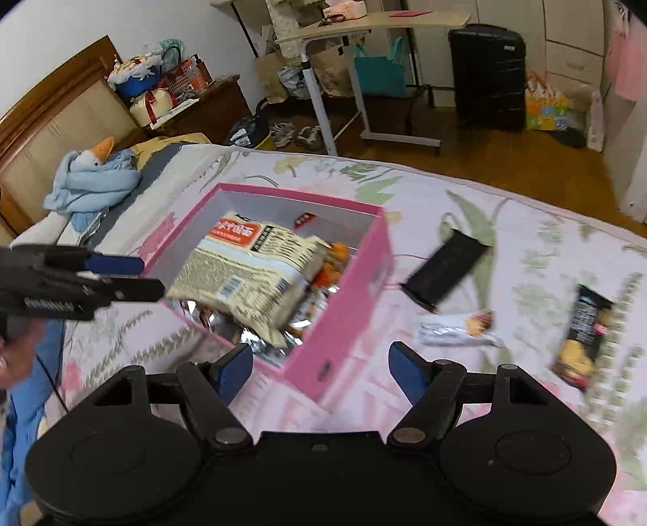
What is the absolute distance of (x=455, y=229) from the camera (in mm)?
388

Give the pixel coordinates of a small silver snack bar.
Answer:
(459, 330)

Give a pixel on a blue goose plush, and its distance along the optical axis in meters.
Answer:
(93,177), 0.741 meters

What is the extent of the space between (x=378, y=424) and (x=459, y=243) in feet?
0.83

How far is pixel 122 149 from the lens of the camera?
3.292 feet

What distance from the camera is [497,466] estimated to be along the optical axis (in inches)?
1.64

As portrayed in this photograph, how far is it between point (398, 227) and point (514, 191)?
886 millimetres

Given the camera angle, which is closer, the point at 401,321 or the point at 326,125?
the point at 401,321

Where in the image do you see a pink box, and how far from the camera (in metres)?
[343,319], 0.304 metres

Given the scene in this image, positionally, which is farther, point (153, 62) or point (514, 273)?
point (153, 62)

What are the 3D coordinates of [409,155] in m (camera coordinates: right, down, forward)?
(0.400, -0.566, 1.226)

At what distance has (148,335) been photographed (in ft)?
1.52

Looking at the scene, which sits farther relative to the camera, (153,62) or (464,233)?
(153,62)

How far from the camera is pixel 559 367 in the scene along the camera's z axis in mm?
249

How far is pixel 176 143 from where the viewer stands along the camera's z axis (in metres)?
0.95

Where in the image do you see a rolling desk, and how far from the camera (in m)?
(364, 24), 0.624 m

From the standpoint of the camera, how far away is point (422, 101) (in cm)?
145.7

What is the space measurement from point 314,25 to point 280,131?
775 millimetres

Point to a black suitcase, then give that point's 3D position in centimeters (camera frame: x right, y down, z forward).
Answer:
(486,77), at (77.0, -94.5, 99.5)

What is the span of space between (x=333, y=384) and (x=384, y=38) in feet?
5.86

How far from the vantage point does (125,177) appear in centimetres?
81.5

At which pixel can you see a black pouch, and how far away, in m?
(445, 271), 0.361 m

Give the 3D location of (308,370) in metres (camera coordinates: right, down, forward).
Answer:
(-0.011, 0.083, 0.276)
